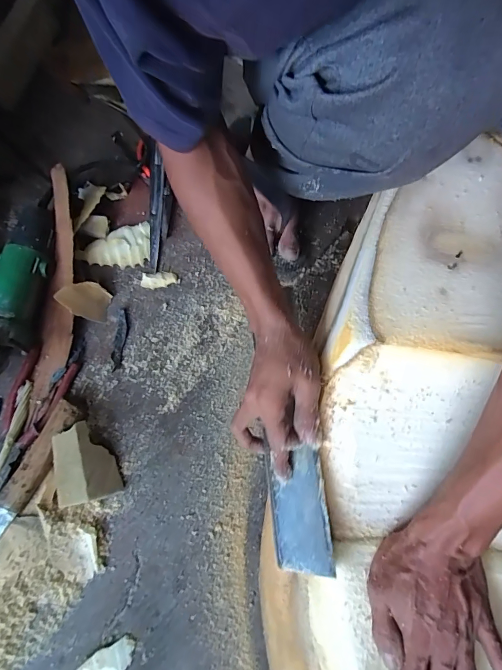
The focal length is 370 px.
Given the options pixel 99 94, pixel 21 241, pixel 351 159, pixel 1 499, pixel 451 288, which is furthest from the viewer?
pixel 99 94

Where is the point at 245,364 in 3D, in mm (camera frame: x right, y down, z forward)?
(-8, 41, 526)

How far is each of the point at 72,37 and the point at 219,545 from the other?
84.9 centimetres

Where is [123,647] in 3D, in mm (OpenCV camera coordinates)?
(-150, 368, 436)

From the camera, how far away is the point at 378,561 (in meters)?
0.341

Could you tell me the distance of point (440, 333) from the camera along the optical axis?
0.371 m

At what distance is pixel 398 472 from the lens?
0.374 meters

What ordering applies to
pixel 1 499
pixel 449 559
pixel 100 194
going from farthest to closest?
pixel 100 194 > pixel 1 499 > pixel 449 559

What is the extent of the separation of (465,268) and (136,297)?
0.427m

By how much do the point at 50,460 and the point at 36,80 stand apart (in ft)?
2.072

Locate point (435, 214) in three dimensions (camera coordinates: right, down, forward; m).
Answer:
(0.202, -0.131, 0.403)

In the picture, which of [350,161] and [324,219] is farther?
[324,219]

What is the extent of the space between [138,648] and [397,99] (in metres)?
0.594

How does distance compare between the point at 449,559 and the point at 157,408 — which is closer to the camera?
the point at 449,559

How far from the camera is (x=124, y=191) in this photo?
0.583 metres

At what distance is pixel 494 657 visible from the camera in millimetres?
317

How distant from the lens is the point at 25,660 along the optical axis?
1.412ft

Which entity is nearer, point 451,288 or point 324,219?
point 451,288

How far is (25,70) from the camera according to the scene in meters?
0.627

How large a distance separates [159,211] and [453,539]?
1.797 ft

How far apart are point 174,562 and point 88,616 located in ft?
0.376

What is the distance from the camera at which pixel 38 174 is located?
0.600 m

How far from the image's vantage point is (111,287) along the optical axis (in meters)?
0.547
